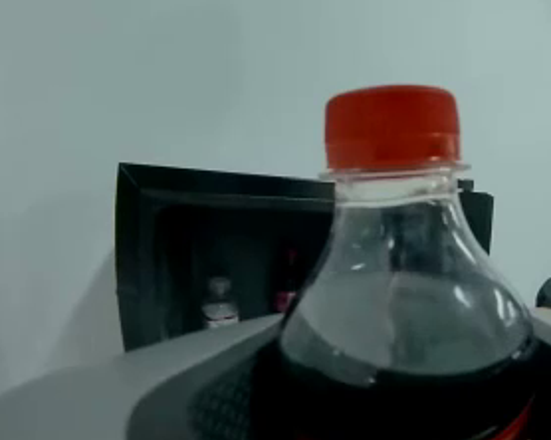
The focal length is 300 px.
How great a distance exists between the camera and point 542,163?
0.844 m

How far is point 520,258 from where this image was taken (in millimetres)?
875

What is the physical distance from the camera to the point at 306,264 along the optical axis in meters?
0.616

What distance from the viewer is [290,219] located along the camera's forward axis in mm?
608

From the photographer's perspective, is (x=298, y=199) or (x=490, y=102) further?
(x=490, y=102)

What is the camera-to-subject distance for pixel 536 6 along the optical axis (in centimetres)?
74.2

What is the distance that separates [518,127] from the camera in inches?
31.56

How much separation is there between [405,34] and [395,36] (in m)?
0.037

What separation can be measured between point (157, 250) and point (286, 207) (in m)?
0.128

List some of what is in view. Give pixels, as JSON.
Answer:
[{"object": "dark cola bottle", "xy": [405, 363]}]

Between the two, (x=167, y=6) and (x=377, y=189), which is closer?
(x=377, y=189)

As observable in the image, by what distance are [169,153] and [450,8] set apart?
3.043 ft

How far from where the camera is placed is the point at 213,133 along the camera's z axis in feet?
2.180

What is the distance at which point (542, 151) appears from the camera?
83.7 cm

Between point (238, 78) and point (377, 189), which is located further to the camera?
point (238, 78)

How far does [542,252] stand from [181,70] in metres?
1.388

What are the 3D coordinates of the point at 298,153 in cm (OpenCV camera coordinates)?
(4.8, -15.4, 70.3)

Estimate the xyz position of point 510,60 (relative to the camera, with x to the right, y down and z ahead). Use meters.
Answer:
(0.819, -0.597, 0.760)
